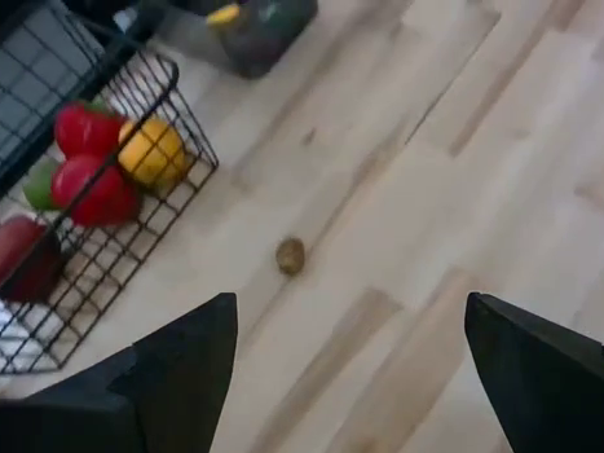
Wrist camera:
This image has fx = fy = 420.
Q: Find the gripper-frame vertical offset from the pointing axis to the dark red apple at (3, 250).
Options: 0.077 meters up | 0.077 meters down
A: 0.077 meters down
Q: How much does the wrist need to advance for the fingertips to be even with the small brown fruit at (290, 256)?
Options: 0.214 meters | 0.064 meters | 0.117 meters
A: 0.214 meters
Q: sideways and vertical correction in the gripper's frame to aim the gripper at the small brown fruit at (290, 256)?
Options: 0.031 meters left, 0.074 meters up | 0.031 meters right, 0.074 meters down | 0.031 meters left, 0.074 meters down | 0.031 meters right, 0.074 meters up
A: 0.031 meters left, 0.074 meters down
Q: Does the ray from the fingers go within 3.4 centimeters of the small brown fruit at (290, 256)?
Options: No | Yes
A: No
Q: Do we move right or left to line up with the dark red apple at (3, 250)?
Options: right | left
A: left
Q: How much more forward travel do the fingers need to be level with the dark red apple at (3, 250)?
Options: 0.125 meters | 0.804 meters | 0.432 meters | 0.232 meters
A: 0.232 meters
